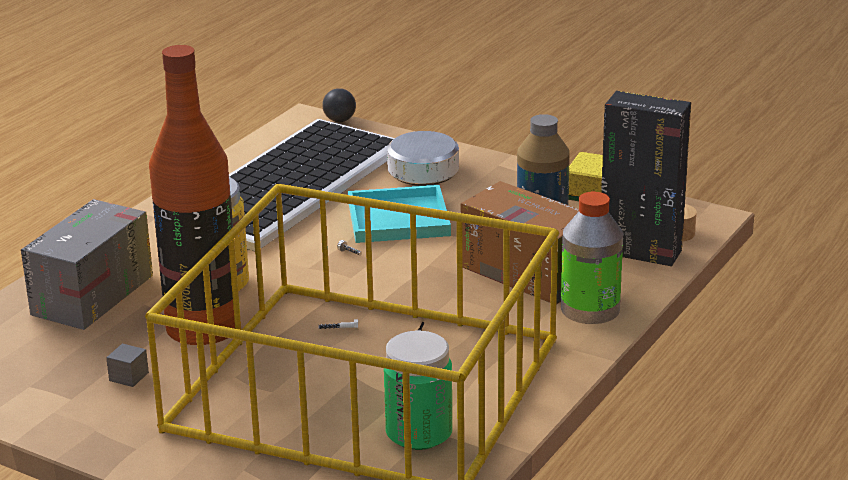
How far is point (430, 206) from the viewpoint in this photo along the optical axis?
1.970 metres

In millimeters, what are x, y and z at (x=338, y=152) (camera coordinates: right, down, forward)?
(-103, -105, 2070)

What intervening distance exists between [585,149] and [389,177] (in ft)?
6.239

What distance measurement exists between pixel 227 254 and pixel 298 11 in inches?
120.63

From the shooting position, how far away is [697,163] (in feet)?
12.547

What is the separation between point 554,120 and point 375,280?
26.5 cm

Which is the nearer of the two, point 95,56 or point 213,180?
point 213,180

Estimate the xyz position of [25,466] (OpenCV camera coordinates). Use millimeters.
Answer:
(-365, 208, 1577)

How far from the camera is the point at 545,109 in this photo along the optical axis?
409.3 centimetres

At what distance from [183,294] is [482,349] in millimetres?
366

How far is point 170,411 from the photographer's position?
1.601 m

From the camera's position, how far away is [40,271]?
5.710ft

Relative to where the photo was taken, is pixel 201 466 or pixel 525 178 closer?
pixel 201 466

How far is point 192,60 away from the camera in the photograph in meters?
1.608

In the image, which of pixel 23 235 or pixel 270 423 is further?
pixel 23 235

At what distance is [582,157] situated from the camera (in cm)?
199.9

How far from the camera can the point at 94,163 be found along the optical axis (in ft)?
12.715
